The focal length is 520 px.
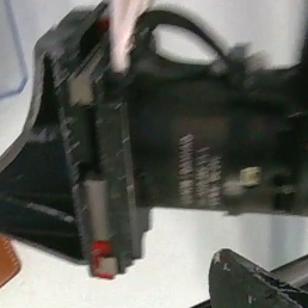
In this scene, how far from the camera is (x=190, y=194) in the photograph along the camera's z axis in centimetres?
19.7

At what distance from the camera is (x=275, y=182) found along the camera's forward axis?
0.188 meters

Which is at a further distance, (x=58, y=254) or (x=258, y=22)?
(x=258, y=22)

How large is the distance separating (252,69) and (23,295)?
0.195 m

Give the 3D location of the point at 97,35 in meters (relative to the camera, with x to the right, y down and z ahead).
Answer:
(-0.021, -0.043, 0.191)

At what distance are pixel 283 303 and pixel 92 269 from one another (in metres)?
0.116

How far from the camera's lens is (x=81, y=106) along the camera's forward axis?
0.609 ft

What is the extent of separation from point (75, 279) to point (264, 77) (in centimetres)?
19.9

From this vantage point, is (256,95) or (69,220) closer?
(256,95)

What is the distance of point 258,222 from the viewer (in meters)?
0.470

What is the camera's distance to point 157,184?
19.8 cm

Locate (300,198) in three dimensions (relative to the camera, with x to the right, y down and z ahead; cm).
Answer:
(5.0, 1.6, 18.9)

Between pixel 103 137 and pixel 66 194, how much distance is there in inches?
2.04

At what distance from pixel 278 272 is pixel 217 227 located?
121 mm

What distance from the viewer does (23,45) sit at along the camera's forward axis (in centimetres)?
28.5

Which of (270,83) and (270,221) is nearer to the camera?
(270,83)

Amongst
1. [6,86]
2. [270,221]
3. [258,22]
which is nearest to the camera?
[6,86]

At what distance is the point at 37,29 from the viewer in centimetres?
29.1

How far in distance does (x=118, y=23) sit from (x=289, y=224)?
1.238 feet

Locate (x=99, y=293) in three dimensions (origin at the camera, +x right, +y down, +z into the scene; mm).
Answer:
(-38, 96, 347)

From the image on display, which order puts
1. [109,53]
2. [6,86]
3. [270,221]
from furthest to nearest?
[270,221] → [6,86] → [109,53]

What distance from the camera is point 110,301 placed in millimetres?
356

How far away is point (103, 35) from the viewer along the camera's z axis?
0.624 feet
